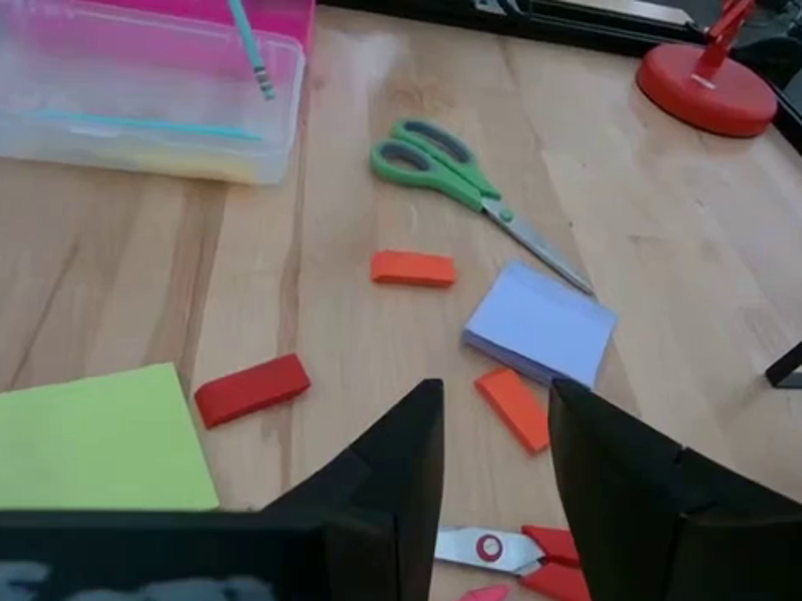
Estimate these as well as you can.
Would it be a mistake to describe the red block seen at (250, 389) as being to the right of the red scissors in this photo?
yes
If this photo were flipped horizontally, which side of the red scissors would the red block seen at (250, 389) appear on, right or left?
right
Compared with the orange block seen at (400, 268), does the red block seen at (250, 389) have more room between it and the photo's top edge?
yes
